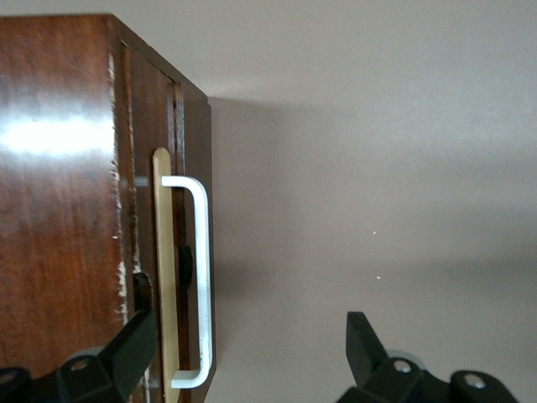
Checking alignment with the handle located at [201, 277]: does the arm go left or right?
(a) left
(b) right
a

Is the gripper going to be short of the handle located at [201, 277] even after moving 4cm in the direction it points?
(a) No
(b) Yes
b

